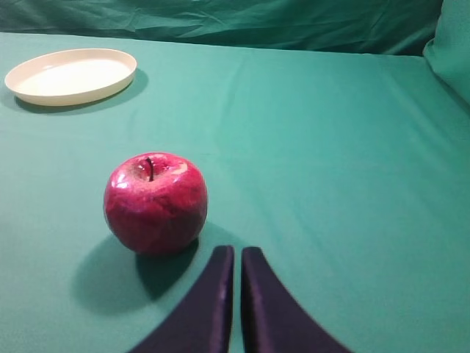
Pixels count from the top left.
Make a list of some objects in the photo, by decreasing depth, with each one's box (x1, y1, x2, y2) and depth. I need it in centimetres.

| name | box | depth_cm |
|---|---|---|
| beige plate | [5, 49, 137, 106] | 57.5 |
| red apple | [104, 152, 208, 254] | 25.0 |

